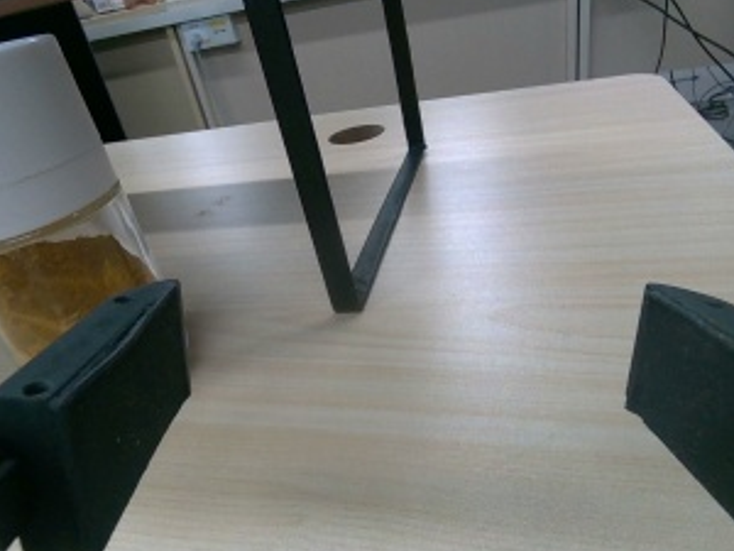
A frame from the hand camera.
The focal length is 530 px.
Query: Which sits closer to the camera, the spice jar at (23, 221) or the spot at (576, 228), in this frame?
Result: the spice jar at (23, 221)
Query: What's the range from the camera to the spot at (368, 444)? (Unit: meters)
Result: about 0.204 meters
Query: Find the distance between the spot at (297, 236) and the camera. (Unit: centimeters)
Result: about 37.3 centimeters
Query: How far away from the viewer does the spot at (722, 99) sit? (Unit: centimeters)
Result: about 132.9 centimeters
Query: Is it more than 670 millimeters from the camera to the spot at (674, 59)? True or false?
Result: true
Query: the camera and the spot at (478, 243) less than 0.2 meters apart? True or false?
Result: false
